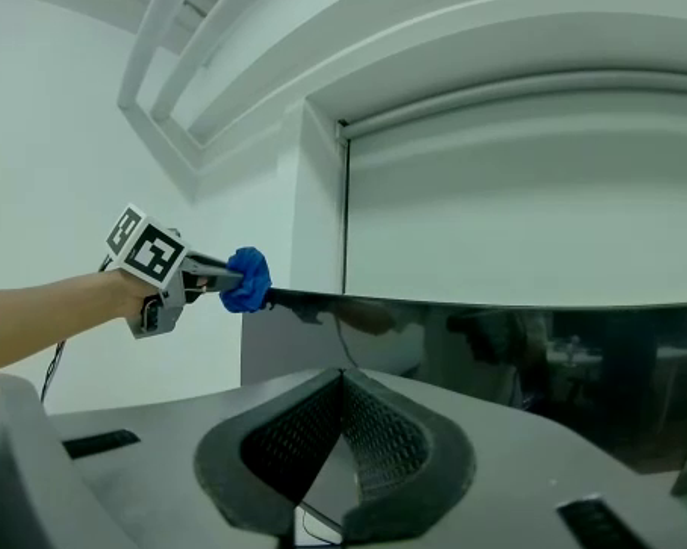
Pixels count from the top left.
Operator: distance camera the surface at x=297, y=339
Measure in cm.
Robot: It's roughly 32 centimeters from the lens.
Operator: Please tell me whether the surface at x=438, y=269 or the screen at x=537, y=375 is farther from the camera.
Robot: The surface at x=438, y=269 is further.
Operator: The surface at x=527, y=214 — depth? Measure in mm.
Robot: 447 millimeters or so.
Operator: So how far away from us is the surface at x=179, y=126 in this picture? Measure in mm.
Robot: It's 957 millimeters away.
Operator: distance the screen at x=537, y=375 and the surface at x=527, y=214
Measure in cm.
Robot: About 46 centimeters.
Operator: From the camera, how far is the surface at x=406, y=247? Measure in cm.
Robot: I'd estimate 63 centimeters.
